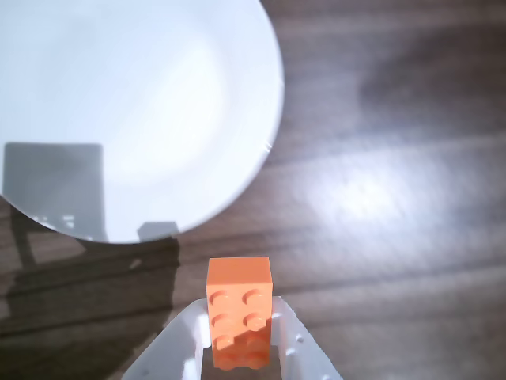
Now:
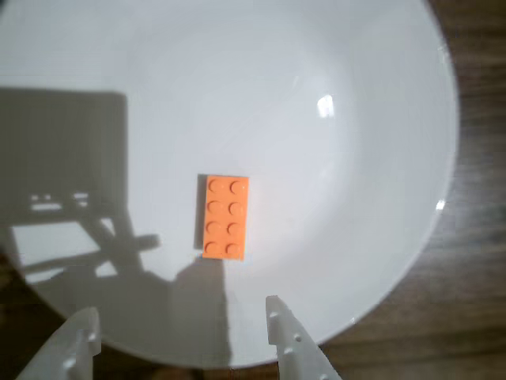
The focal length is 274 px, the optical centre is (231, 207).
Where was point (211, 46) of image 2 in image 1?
[120, 28]
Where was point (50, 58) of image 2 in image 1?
out of view
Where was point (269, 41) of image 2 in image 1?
[162, 24]
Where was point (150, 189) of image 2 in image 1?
[77, 133]
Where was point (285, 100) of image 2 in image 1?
[176, 65]
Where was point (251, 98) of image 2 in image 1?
[151, 64]
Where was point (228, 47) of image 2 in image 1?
[132, 29]
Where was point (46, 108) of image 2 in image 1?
out of view
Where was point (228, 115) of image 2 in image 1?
[135, 77]
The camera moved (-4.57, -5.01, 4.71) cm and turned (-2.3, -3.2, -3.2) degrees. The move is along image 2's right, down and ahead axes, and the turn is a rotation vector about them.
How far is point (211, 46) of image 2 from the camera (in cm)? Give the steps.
Match in image 1: (120, 28)
Lens distortion: small
Corrected for the turn = (120, 28) rotated by (2.3, 3.2, 3.2) degrees = (145, 10)
Parallax in x = 145 - 211 = -66 px
Pixels from centre = 145 - 231 = -86 px
Depth = (focal length * move right - pixels from centre * move ahead) / parallax = (274 * (-4.57) - (-86) * 4.71) / (-66) = (-1252.18 - (-405.06)) / (-66) = -847.12 / (-66) = 12.8 cm
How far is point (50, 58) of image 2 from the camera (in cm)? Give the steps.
Match in image 1: out of view, so can't triangulate
Depth by eye ≈ 11.6 cm
